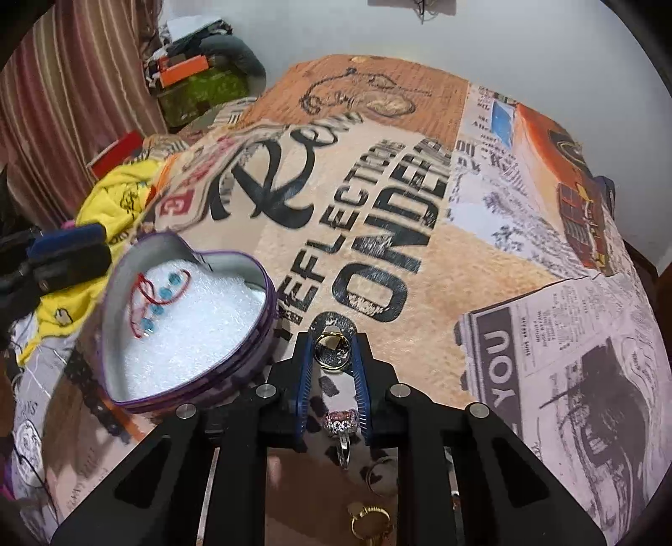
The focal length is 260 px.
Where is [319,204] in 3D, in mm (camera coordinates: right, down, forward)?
(-6, -51, 174)

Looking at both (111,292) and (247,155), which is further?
(247,155)

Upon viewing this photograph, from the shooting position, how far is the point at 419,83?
0.442 m

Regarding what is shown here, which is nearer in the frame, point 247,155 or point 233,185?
point 233,185

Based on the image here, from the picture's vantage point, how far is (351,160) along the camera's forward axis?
18.9 centimetres

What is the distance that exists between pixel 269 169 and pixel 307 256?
0.090 metres

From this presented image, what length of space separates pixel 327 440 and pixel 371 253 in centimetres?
10.6

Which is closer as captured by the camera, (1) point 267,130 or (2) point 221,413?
(2) point 221,413

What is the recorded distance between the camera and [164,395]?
0.086 m

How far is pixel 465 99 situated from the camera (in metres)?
0.401

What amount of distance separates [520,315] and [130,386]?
21.3cm

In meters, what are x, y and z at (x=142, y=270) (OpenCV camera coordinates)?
(-0.112, -0.005, 0.128)

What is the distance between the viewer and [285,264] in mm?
159

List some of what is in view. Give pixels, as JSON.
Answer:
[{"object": "gold ring", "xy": [332, 352]}]

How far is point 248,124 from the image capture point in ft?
1.354

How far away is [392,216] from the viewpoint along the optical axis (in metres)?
0.158

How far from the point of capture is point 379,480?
0.095 m
